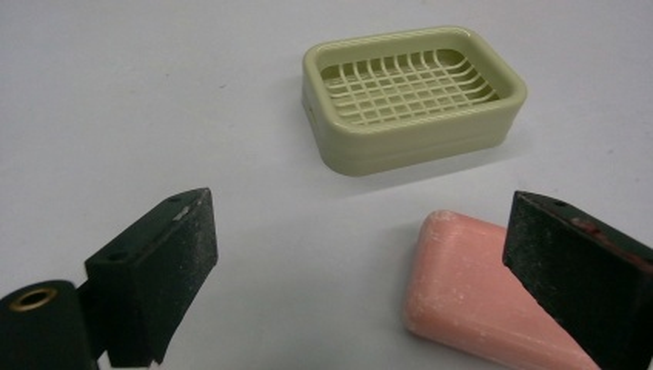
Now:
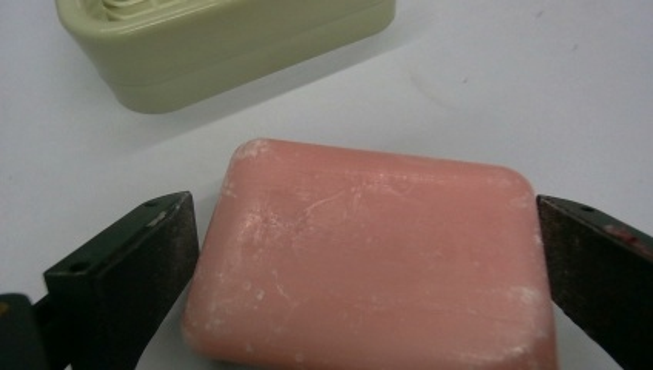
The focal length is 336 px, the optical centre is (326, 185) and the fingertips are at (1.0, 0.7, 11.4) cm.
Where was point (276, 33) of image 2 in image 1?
[438, 140]
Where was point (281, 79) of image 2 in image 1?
[430, 167]
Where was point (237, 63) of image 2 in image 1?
[409, 154]
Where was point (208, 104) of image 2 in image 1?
[383, 176]
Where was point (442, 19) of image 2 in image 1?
[540, 144]
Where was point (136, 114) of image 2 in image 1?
[337, 174]
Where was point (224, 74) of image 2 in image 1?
[399, 160]
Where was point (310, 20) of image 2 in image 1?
[460, 136]
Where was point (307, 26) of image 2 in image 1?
[456, 139]
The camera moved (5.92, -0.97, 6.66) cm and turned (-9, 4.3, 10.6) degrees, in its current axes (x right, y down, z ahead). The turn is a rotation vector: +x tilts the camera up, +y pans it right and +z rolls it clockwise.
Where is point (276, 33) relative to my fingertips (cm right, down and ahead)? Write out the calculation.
Match in image 1: (438, 140)
Lens distortion: small
With the camera's turn undone = (438, 140) rotated by (9, -4.3, -10.6) degrees = (399, 68)
Shift in x = 399 - 276 = 123 px
Pixels from centre = 399 - 326 = 73 px
Depth = (focal length · move right - pixels from centre · move ahead) / shift = (336 · 5.92 - 73 · 6.66) / 123 = (1989.12 - 486.18) / 123 = 1502.94 / 123 = 12.2 cm
Right of the camera = (x - centre x) · depth / focal length = (276 - 326) · 12.2 / 336 = -1.8 cm
Down from the camera = (y - centre y) · depth / focal length = (33 - 185) · 12.2 / 336 = -5.5 cm
From the fingertips = (right, down, depth) - fingertips = (-1.8, -5.5, 12.2) - (1.0, 0.7, 11.4) = (-2.8, -6.2, 0.8) cm
Would closing now pinch that exact spot? no
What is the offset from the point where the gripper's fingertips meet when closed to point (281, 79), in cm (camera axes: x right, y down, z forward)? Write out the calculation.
Match in image 1: (430, 167)
Lens distortion: small
With the camera's turn undone = (430, 167) rotated by (9, -4.3, -10.6) degrees = (395, 98)
Shift in x = 395 - 281 = 114 px
Pixels from centre = 395 - 326 = 69 px
Depth = (focal length · move right - pixels from centre · move ahead) / shift = (336 · 5.92 - 69 · 6.66) / 114 = (1989.12 - 459.54) / 114 = 1529.58 / 114 = 13.4 cm
Right of the camera = (x - centre x) · depth / focal length = (281 - 326) · 13.4 / 336 = -1.8 cm
Down from the camera = (y - centre y) · depth / focal length = (79 - 185) · 13.4 / 336 = -4.2 cm
From the fingertips = (right, down, depth) - fingertips = (-1.8, -4.2, 13.4) - (1.0, 0.7, 11.4) = (-2.8, -4.9, 2.0) cm
Would closing now pinch that exact spot? no
